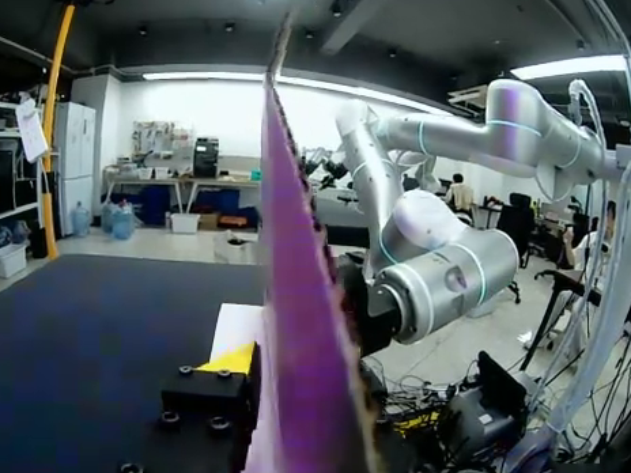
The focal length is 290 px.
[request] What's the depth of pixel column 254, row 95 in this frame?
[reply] Approx. 4.44 metres
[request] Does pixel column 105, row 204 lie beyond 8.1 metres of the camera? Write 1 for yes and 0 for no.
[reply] 0
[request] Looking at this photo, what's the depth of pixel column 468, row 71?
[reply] Approx. 4.04 metres
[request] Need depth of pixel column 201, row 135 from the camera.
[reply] Approx. 4.37 metres
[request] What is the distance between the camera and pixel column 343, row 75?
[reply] Approx. 4.27 metres
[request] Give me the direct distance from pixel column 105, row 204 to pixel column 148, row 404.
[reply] Approx. 4.22 metres
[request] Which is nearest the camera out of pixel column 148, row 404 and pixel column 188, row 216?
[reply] Pixel column 148, row 404
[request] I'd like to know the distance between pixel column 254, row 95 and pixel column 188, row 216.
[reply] Approx. 2.38 metres
